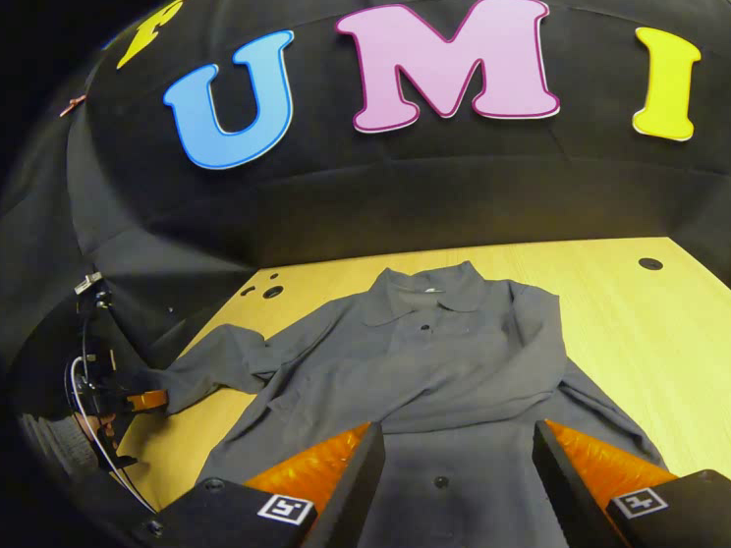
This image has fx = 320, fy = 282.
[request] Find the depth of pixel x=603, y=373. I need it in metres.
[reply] about 0.273 m
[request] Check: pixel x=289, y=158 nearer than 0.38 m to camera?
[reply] no
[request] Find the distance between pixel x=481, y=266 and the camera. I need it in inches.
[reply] about 23.1 in
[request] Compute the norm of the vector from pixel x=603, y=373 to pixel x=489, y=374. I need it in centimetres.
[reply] about 14.3 cm
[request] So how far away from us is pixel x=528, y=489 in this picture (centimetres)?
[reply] about 18.8 cm
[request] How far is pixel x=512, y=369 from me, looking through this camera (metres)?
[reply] about 0.298 m
